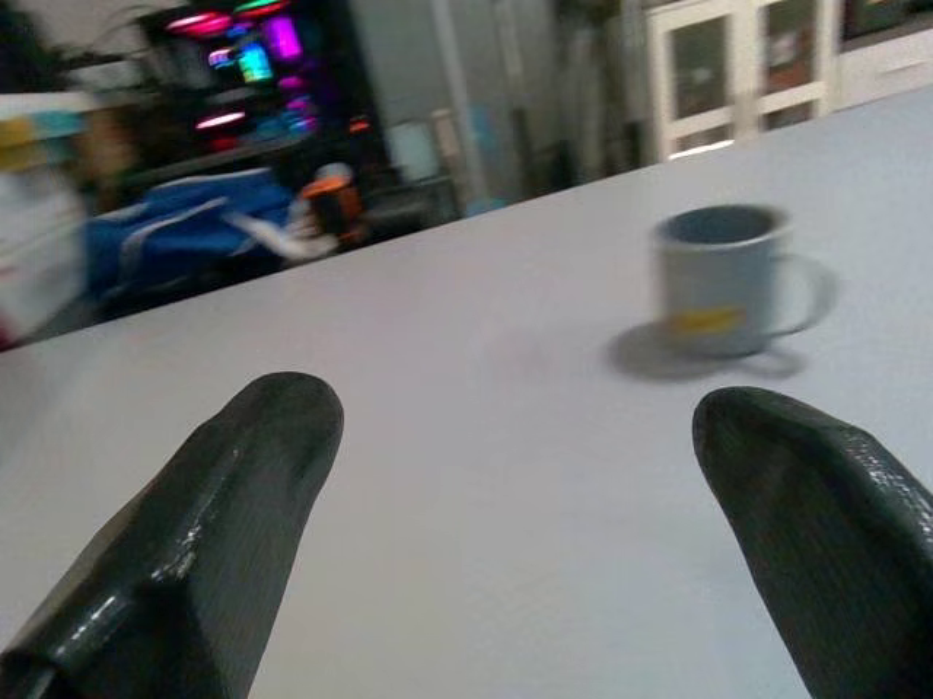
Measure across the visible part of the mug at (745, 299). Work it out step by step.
Real size ≈ 9.5 cm
Opposite edges: (731, 204), (754, 352)
Apparent size = √((754 − 731)² + (352 − 204)²) = 150 px
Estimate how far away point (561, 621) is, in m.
0.242
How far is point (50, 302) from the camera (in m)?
0.878
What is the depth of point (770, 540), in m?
0.083
